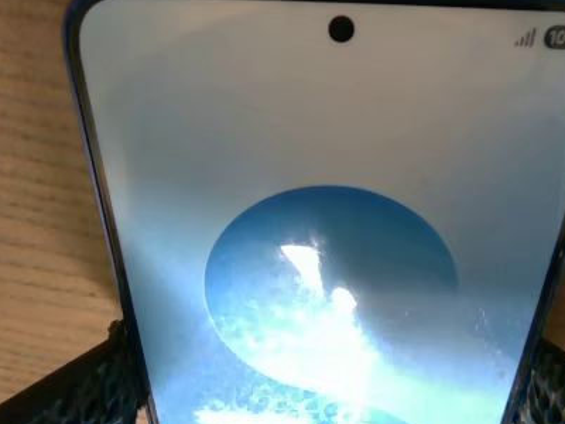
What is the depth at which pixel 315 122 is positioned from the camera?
0.221 feet

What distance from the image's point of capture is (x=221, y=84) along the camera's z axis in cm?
6.7

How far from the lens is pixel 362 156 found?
6.9 centimetres

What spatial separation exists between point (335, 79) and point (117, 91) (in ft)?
0.106

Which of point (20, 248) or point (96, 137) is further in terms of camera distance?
point (20, 248)

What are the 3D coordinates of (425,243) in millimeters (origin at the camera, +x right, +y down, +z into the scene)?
(24, 5, 74)

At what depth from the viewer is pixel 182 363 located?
0.305ft

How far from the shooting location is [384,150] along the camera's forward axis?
68 mm

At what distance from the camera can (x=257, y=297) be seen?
8.3 cm

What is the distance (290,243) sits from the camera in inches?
3.04

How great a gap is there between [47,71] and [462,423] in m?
0.100

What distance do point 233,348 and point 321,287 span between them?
0.022m

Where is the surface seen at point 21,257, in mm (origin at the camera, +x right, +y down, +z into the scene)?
(-52, 9, 97)

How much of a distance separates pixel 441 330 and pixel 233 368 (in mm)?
40

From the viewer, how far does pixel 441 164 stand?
0.067 meters

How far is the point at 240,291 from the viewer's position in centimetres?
8.3

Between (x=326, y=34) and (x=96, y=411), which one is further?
(x=96, y=411)

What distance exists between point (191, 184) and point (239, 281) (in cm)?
1.9

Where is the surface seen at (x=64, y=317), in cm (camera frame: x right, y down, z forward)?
(-4.6, 2.2, 10.4)

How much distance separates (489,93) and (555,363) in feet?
0.167

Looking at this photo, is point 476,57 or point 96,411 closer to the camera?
point 476,57
